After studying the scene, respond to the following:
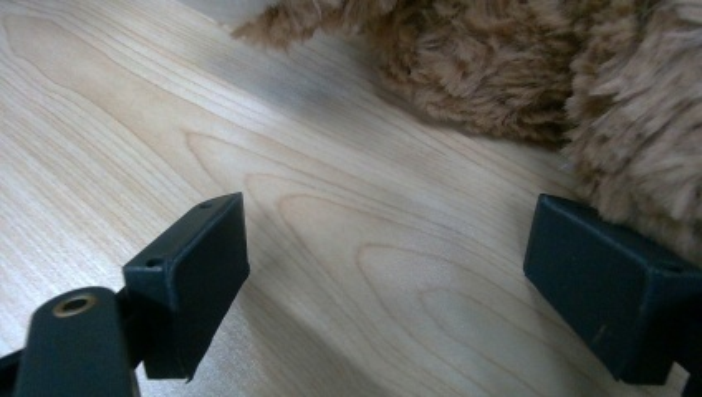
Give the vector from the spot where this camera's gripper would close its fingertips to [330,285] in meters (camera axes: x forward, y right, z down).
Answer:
(-0.009, -0.015, 0.018)

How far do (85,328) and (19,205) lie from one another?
0.316 feet

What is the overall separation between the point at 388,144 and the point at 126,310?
9.0 cm

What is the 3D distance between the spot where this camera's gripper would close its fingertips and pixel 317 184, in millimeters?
24

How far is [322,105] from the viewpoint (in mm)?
135

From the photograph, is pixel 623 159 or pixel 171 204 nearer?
pixel 623 159

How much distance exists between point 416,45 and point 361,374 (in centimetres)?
9.9

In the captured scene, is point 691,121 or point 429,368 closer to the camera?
point 691,121

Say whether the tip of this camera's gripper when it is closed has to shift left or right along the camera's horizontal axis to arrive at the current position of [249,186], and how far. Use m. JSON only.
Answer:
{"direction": "left", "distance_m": 0.042}

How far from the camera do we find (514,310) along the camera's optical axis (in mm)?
97

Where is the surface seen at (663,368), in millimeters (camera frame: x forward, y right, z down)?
(61, 53, 29)

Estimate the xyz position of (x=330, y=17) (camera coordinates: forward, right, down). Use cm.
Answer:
(9.9, -0.6, -5.0)

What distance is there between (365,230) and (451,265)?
0.089 feet

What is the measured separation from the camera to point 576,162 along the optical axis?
3.06 inches

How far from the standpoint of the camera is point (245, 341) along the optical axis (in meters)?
0.097

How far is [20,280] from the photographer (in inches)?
4.25

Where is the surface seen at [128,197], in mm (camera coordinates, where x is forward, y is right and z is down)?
(120, -74, 0)

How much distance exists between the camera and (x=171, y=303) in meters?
0.062

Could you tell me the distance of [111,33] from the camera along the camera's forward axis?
15.9 centimetres

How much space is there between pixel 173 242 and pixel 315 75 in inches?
3.77

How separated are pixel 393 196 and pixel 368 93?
1.78 inches

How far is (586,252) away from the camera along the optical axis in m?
0.070

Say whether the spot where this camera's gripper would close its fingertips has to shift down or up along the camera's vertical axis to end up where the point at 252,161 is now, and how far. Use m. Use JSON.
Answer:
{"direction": "up", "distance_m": 0.019}

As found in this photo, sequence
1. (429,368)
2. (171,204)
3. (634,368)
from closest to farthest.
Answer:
1. (634,368)
2. (429,368)
3. (171,204)

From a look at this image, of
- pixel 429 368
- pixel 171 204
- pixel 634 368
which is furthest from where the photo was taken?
pixel 171 204

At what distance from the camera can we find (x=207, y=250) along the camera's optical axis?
7.3 centimetres
